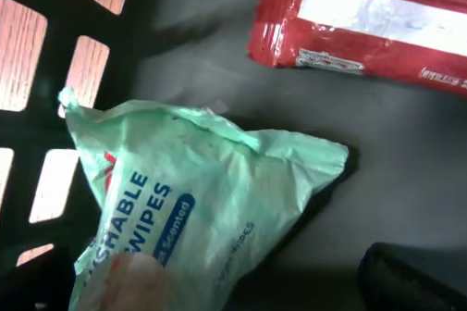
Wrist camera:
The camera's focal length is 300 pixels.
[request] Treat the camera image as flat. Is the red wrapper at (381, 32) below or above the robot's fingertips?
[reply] above
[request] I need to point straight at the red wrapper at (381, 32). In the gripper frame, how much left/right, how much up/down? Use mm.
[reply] 43 mm right; 67 mm up
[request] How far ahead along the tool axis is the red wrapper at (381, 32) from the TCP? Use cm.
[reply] roughly 1.3 cm
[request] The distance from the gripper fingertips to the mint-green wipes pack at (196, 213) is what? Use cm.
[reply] roughly 3.1 cm
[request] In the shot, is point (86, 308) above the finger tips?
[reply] no
